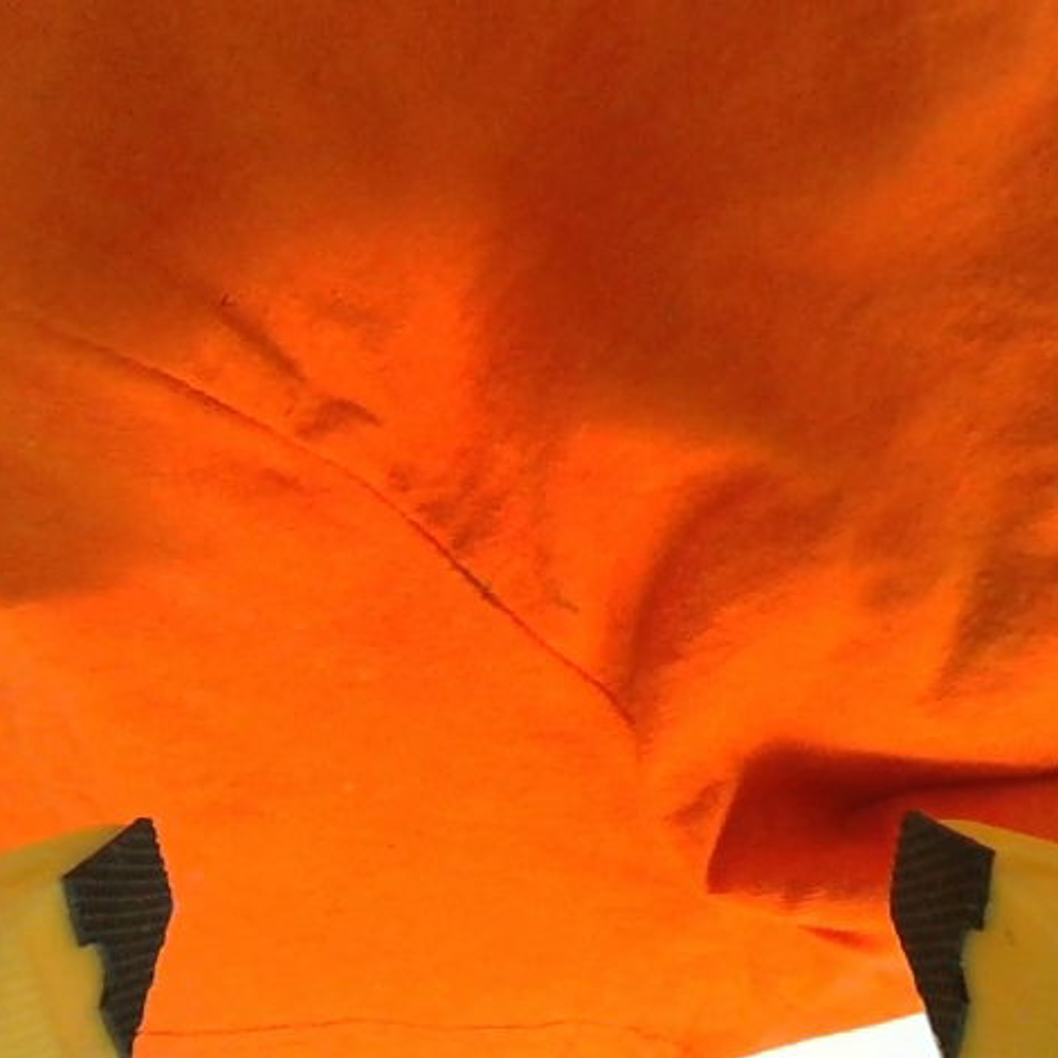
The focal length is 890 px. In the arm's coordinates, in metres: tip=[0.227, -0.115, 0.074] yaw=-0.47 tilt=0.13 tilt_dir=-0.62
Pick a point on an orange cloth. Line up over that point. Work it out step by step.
Orange cloth: pixel (517, 470)
Where the gripper would land: (485, 636)
Offset right in the image ~ 0.006 m
Offset up in the image ~ 0.026 m
Image right, in the arm's axes = (cos(yaw), sin(yaw)) = (cos(-0.47), sin(-0.47)) = (0.892, -0.453)
Image up, in the arm's axes = (-sin(yaw), cos(yaw)) = (0.453, 0.892)
Move = offset right * image right + offset up * image up = 0.006 * (0.892, -0.453) + 0.026 * (0.453, 0.892) = (0.017, 0.020) m
Goal = tip + move = (0.227, -0.115) + (0.017, 0.020) = (0.244, -0.095) m
Length of the move = sqrt(0.017**2 + 0.020**2) = 0.026 m
Already lined up (within 0.02 m)? 0.026 >= 0.02, so no
